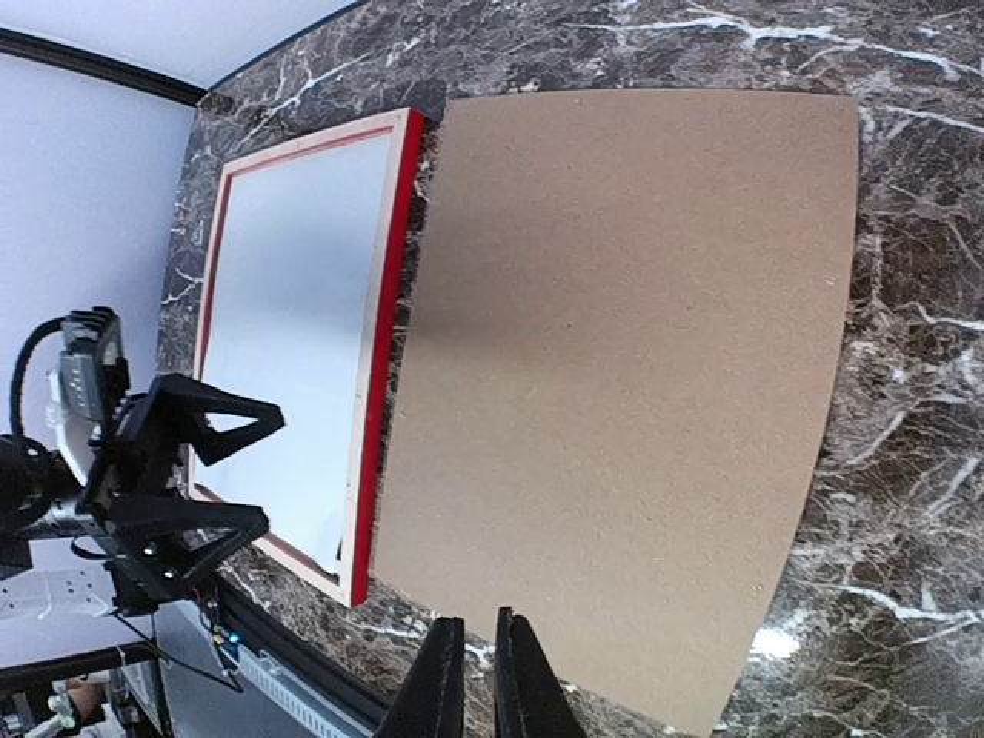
**How far to go forward till I'm level with the brown backing board at (631, 295)?**
0.239 m or so.

**Does the brown backing board at (631, 295) sit on the left-hand side of the gripper in this picture? (Y/N)**
N

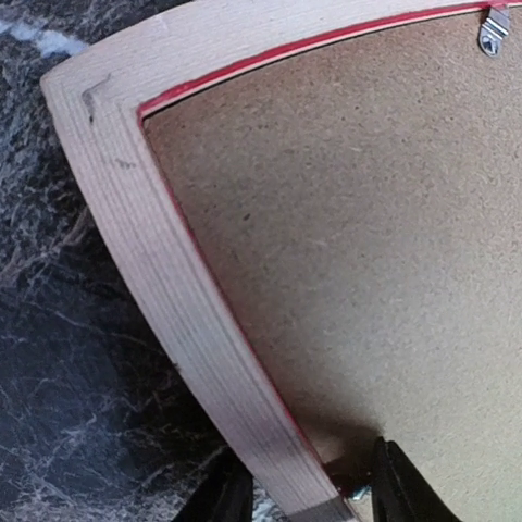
**How far to go forward till I'm level with the small metal clip at (495, 27)?**
0.039 m or so.

**Does the small metal clip at (495, 27) sit on the left-hand side of the gripper in this picture? (Y/N)**
N

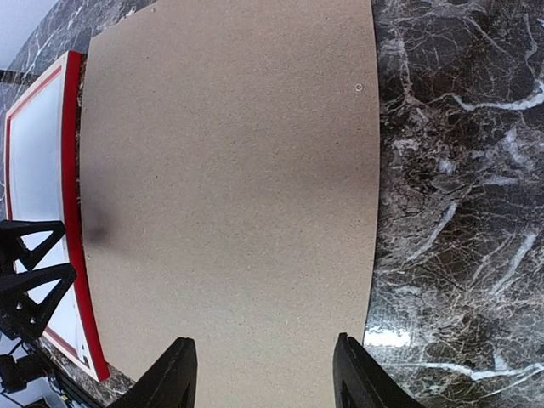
**How far to go forward till I'm level with the brown backing board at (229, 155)?**
0.127 m or so.

**Does the brown backing board sit on the left-hand side of the gripper in this picture? (Y/N)**
Y

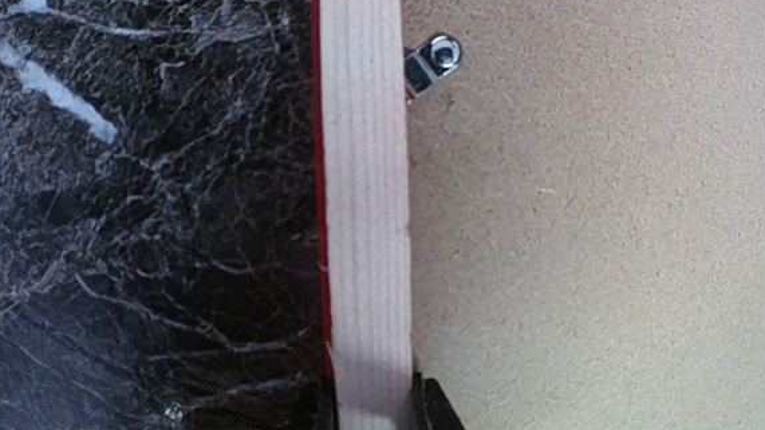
**How far to go forward till I'm level with the small metal clip at (437, 59)?**
0.039 m or so.

**Does the small metal clip at (437, 59) sit on the left-hand side of the gripper in this picture? (Y/N)**
N

